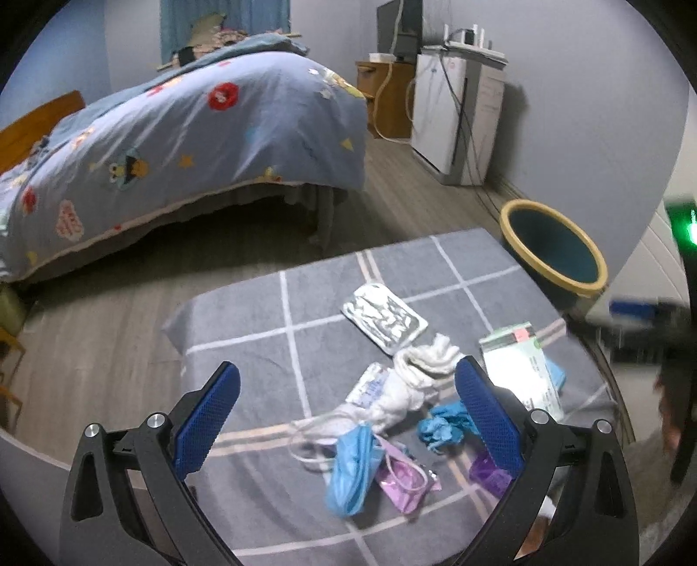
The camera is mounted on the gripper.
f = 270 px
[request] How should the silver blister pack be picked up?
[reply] Gently, by its edges.
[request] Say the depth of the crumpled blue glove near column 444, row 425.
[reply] 21 cm
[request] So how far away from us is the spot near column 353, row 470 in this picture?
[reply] 18 cm
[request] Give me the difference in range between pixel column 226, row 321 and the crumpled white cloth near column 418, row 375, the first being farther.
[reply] 6 cm
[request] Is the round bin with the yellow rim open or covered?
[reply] The round bin is open at the top.
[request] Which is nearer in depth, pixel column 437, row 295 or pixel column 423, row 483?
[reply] pixel column 423, row 483
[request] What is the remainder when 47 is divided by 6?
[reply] The remainder when 47 is divided by 6 is 5.
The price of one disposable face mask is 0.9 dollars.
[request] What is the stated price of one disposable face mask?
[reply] The stated price of one disposable face mask is 0.9 dollars.
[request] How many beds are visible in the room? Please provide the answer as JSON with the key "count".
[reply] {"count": 1}
